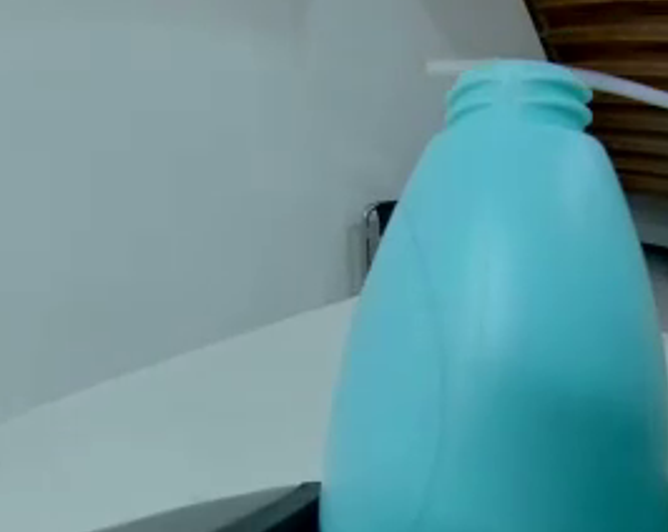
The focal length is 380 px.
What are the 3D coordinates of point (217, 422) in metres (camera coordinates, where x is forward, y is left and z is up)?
(0.337, 0.109, -0.134)

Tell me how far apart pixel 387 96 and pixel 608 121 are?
211.5cm

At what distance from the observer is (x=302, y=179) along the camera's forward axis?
4.275ft

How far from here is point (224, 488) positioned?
10.24 inches

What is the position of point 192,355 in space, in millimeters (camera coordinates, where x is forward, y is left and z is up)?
(459, 169, -99)

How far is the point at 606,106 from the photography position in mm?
2201

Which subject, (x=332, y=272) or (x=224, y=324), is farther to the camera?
(x=332, y=272)

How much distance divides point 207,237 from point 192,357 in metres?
0.76

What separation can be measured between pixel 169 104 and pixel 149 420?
2.991 feet

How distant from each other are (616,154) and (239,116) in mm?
3003

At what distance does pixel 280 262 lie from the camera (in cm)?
131.8

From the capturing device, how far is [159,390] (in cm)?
39.2

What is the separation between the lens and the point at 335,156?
53.60 inches

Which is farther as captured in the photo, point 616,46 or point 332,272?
point 616,46

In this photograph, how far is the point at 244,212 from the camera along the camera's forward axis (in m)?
1.21

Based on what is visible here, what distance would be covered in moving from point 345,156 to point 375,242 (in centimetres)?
32.7

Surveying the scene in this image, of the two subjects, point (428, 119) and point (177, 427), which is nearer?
point (177, 427)

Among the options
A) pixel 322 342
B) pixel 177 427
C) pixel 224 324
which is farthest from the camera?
pixel 224 324

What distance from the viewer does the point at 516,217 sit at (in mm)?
68

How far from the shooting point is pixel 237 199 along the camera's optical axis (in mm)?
1193

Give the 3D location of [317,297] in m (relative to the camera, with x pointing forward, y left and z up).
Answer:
(1.437, 0.061, -0.114)

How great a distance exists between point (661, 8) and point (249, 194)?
2.24 m

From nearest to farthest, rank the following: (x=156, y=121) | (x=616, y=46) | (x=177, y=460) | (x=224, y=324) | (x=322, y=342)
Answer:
(x=177, y=460) < (x=322, y=342) < (x=156, y=121) < (x=224, y=324) < (x=616, y=46)
